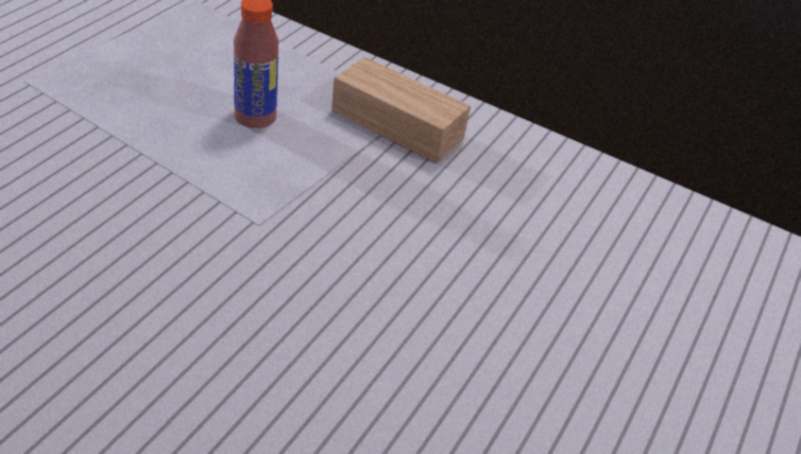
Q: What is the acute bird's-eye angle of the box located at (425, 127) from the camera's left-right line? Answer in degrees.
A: 33
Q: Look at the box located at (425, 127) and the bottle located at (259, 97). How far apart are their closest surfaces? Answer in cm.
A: 6.0
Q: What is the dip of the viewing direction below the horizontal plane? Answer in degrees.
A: 42
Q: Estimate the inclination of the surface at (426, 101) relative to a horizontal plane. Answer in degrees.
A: 0
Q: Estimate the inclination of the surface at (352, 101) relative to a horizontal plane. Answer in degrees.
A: 90
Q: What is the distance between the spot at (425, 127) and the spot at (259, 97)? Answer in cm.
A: 17.1
